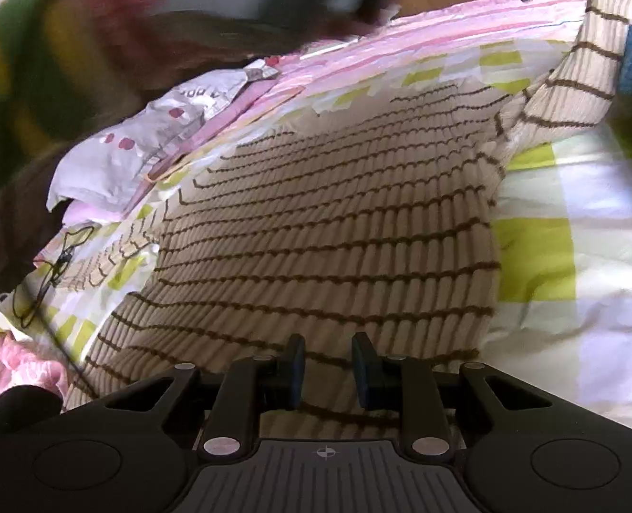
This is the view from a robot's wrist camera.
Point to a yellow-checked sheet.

(588, 260)

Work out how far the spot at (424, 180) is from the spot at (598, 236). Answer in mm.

127 mm

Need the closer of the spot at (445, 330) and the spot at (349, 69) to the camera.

the spot at (445, 330)

